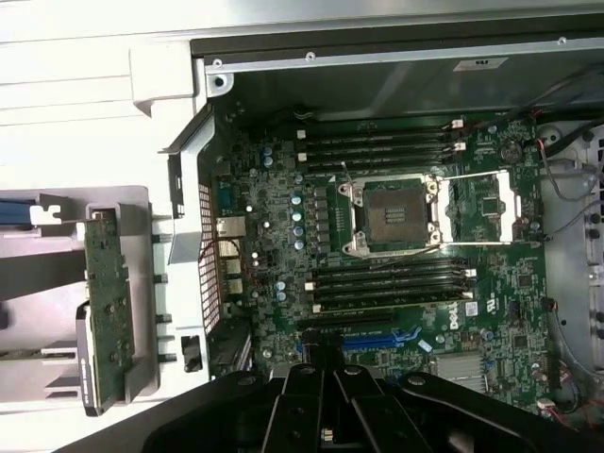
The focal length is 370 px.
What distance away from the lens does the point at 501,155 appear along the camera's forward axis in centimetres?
34.3

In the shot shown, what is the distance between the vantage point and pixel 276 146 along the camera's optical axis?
34.5 cm

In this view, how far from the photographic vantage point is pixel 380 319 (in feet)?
1.138

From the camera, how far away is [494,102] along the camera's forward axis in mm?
322

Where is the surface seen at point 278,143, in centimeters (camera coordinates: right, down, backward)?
(-2.1, -8.1, -34.5)

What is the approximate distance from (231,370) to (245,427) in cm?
15.5

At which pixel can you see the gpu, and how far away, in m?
[106, 302], 0.304 m

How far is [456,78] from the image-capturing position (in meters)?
0.263

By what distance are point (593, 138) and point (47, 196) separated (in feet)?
1.704

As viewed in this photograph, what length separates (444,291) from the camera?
34.7cm

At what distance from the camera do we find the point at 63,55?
0.359 m

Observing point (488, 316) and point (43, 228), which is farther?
point (488, 316)

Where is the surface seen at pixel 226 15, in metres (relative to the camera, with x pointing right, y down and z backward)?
(-0.073, -0.209, -0.357)

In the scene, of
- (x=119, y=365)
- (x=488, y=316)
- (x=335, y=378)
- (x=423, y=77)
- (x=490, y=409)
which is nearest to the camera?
(x=490, y=409)

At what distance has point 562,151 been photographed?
0.370m

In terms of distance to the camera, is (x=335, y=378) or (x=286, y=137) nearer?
(x=335, y=378)

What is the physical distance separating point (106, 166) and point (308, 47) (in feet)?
0.849

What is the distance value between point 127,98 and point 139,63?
0.618 feet
